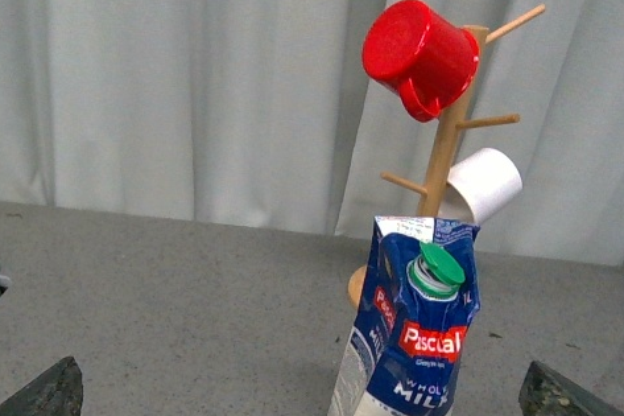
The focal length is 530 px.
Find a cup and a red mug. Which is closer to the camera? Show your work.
Cup: pixel (484, 180), depth ~ 51.6 cm
Red mug: pixel (417, 54), depth ~ 40.0 cm
Depths: 40.0 < 51.6
Answer: red mug
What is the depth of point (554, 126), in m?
0.62
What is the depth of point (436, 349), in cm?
29.8
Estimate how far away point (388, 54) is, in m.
0.42
